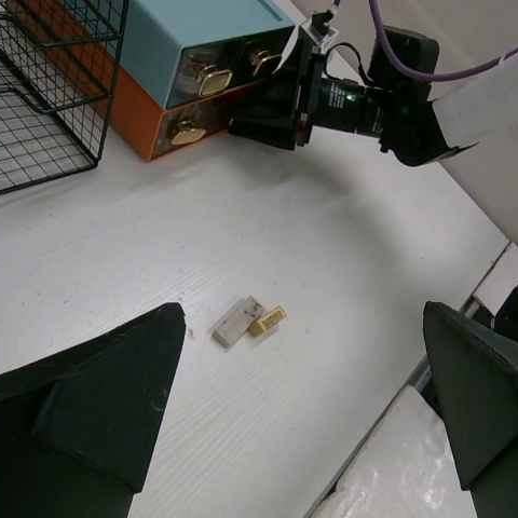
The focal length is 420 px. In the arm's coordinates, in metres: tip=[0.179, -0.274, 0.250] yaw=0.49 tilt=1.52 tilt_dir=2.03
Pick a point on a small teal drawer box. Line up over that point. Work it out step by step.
Small teal drawer box: at (188, 49)
Where the gripper would land: (163, 449)
Gap right in the picture ≈ -0.067 m, ignoring height (the point only appears right of the landing spot because of the viewpoint)
Gap up in the picture ≈ 0.276 m
Picture right, in the arm's axes = (cos(yaw), sin(yaw)) = (cos(0.49), sin(0.49)) = (0.882, 0.471)
Picture up, in the arm's axes = (-sin(yaw), cos(yaw)) = (-0.471, 0.882)
Move = gap right * picture right + gap up * picture up = -0.067 * (0.882, 0.471) + 0.276 * (-0.471, 0.882) = (-0.189, 0.212) m
Target = tip + move = (0.179, -0.274) + (-0.189, 0.212) = (-0.010, -0.062) m
Distance to move = sqrt((-0.189)^2 + 0.212^2) = 0.284 m
Lined up already (within 0.02 m)? 0.284 >= 0.02, so no
